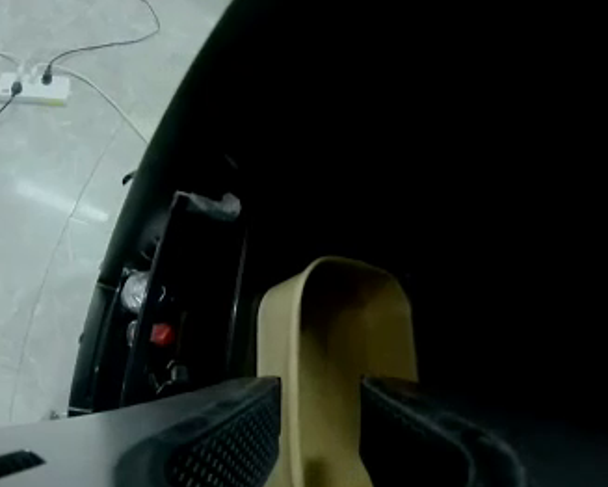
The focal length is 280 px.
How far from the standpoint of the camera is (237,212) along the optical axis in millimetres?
263

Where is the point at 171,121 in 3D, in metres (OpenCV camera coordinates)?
(-0.095, -0.086, 0.182)

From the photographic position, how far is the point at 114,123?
0.788 m

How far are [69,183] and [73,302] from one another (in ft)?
1.087

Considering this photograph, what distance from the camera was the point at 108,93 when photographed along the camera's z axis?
789mm

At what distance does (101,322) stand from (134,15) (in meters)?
1.226

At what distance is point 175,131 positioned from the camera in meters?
0.188

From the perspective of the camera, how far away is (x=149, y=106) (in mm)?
887

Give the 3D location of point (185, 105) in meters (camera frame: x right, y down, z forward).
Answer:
(-0.079, -0.090, 0.167)

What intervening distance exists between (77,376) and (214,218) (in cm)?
62.5

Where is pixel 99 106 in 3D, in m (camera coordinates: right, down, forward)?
(-0.678, -0.443, 0.761)

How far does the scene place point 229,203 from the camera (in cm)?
26.1

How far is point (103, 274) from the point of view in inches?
22.71

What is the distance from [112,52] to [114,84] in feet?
0.525

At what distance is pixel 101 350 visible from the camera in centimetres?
53.3

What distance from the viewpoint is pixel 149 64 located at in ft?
3.016
